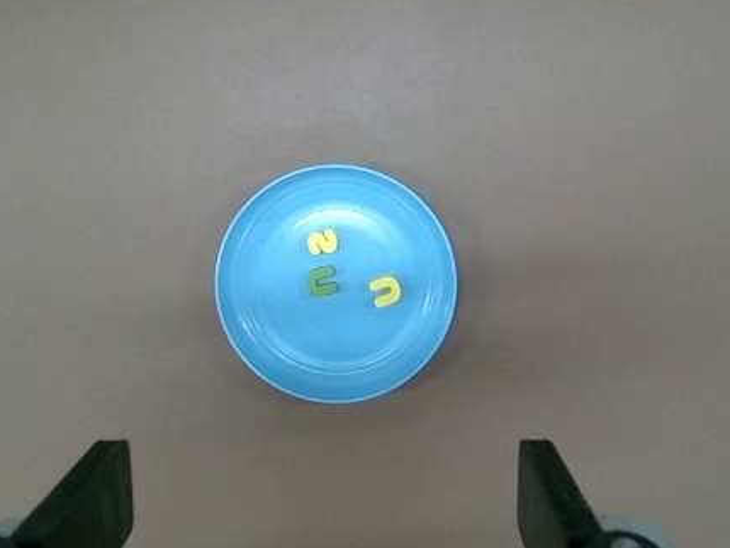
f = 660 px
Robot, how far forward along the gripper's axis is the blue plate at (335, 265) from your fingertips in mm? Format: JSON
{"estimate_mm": 394}
